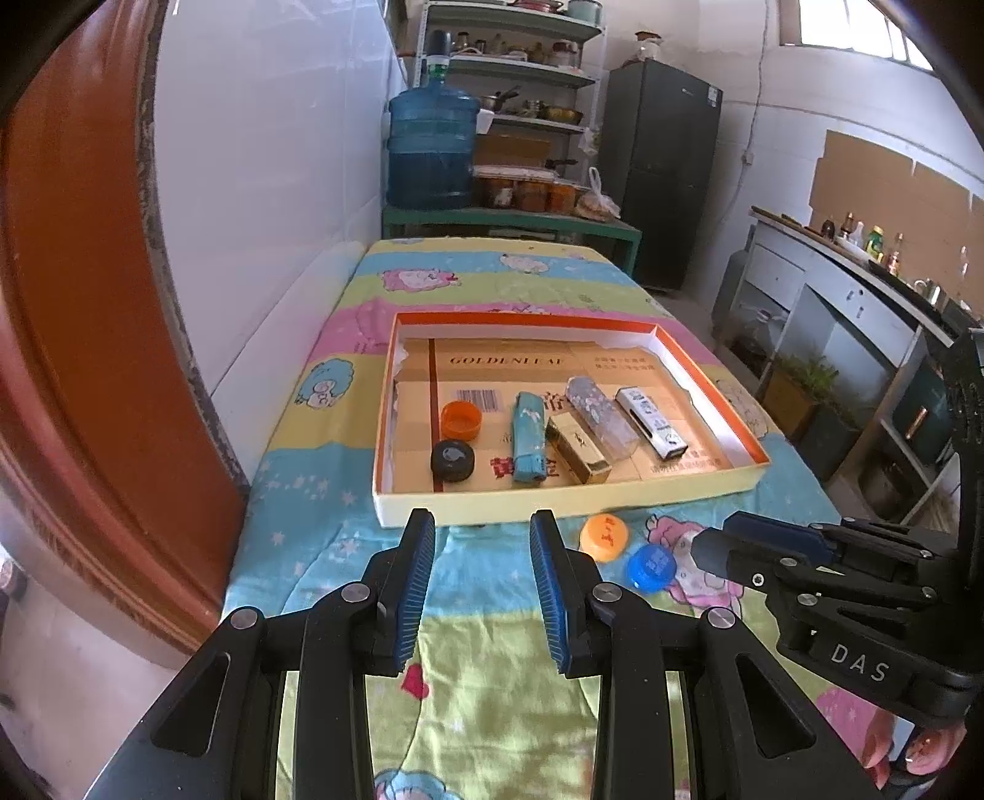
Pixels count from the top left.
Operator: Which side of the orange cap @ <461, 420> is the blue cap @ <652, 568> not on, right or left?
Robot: Left.
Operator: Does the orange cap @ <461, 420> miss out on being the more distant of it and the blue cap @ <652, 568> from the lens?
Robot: No.
